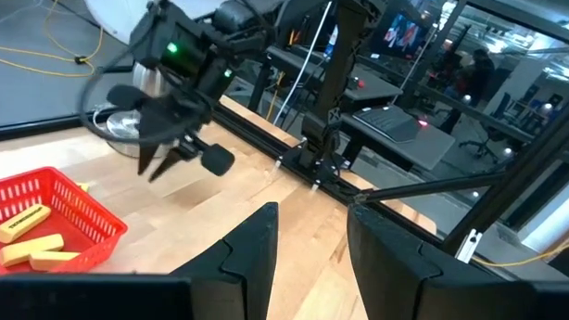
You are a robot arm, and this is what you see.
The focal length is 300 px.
1. Give me the direct distance from the spot at pixel 58,159 to the spot at pixel 183,222.
(a) 461 mm (b) 235 mm
(b)
2. Which one is more in the foreground, the spot at pixel 511,169 or the spot at pixel 472,165?
(a) the spot at pixel 511,169 (b) the spot at pixel 472,165
(a)
3. Compare the depth of the spot at pixel 455,235 and the spot at pixel 183,222; which is closer to the camera?
(a) the spot at pixel 183,222 (b) the spot at pixel 455,235
(a)
4. What's the depth of the spot at pixel 38,45 in this frame?
(a) 4545 mm (b) 2823 mm
(b)
5. Guess how far the spot at pixel 40,236 is from the lens.
(a) 370 mm (b) 256 mm
(a)
6. I need the actual distance from the spot at pixel 38,45 to the spot at pixel 472,165, not the on-screen one.
(a) 2355 mm (b) 4740 mm (c) 1170 mm (d) 581 mm
(b)
